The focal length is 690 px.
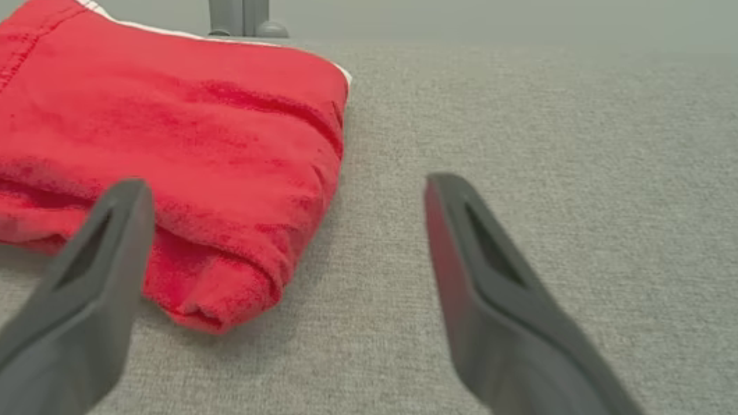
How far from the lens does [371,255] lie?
0.889ft

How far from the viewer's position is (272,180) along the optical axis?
241 mm

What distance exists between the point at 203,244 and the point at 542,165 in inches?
7.01

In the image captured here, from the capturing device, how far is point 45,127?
0.241 m

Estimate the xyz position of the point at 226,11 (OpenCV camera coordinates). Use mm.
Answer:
(-162, -223, 757)

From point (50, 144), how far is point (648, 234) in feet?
0.777

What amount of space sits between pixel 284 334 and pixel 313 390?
2.3 cm

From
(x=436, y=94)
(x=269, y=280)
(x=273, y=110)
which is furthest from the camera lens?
(x=436, y=94)

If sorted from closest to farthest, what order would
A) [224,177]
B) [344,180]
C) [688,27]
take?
[224,177], [344,180], [688,27]

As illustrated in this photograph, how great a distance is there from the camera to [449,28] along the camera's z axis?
2.582 ft

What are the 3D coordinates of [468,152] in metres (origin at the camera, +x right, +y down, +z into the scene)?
(0.046, -0.026, 0.336)

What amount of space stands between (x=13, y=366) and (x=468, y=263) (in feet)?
0.183

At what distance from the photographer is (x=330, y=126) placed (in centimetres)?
28.9

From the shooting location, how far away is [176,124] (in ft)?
0.820

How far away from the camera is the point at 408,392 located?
0.227 metres

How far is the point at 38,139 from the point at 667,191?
0.266 m

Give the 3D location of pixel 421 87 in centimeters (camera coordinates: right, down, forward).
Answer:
(2.9, -6.8, 39.3)

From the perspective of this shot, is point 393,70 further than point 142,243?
Yes

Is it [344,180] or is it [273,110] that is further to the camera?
[344,180]

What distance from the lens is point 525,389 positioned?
79 millimetres

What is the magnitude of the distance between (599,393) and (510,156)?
268 millimetres

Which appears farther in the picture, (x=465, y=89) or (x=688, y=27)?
(x=688, y=27)

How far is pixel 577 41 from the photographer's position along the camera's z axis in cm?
79.7
